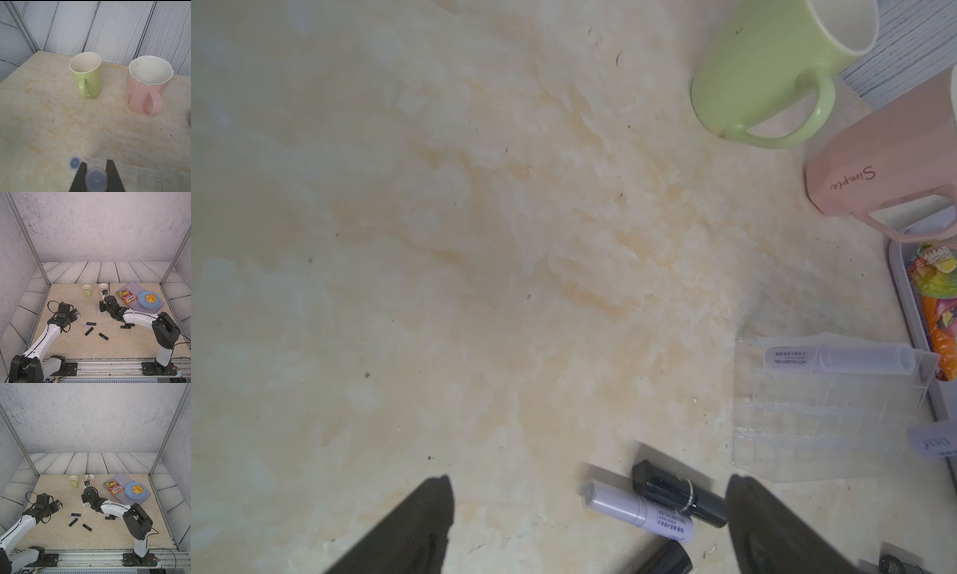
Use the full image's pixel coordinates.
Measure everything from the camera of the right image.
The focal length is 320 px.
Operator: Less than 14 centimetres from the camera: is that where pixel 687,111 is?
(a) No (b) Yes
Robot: (a) No
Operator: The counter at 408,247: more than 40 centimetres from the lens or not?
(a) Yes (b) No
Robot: (b) No
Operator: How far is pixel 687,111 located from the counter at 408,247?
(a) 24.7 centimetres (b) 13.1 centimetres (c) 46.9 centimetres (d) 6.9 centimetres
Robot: (a) 24.7 centimetres
